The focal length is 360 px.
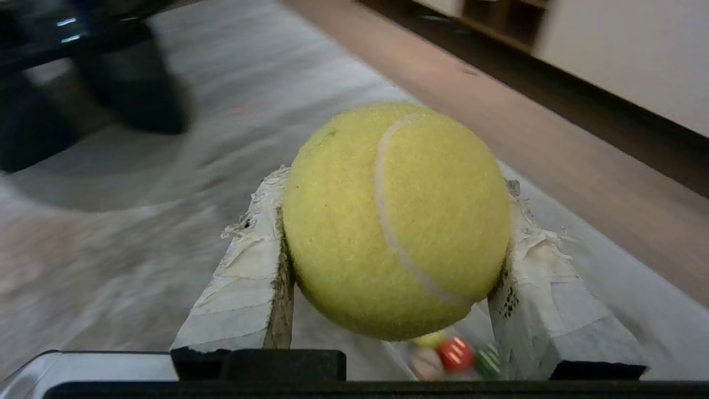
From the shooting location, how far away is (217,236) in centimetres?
88.5

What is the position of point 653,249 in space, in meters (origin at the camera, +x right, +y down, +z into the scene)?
(0.692, 0.110, 0.816)

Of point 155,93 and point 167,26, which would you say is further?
point 167,26

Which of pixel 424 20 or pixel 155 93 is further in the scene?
pixel 424 20

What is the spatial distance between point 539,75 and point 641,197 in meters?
0.582

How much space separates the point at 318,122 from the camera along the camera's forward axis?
1.164m

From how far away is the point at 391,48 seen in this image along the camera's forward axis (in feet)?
4.825

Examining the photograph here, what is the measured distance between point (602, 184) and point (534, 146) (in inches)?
8.05

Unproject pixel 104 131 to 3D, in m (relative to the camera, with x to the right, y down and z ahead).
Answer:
(-0.839, -0.235, 1.191)

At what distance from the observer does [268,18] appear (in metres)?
1.707

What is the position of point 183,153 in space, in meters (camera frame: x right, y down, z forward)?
(-0.530, -0.147, 1.098)

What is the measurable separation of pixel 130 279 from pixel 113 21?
21.98 inches

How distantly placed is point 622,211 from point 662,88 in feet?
1.133

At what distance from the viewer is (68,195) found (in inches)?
39.65

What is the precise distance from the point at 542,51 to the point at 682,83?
0.385 m

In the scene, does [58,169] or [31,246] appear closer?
[31,246]

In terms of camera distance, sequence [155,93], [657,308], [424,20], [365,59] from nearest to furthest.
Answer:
1. [657,308]
2. [155,93]
3. [365,59]
4. [424,20]

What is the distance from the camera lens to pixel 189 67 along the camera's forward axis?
144.0 cm

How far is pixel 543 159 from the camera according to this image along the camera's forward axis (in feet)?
3.330

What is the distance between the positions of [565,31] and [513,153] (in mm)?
402

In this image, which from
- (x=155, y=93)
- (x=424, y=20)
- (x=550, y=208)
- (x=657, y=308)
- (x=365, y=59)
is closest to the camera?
(x=657, y=308)

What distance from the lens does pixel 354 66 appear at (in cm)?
137.9

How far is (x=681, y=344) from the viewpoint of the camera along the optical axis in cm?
67.9
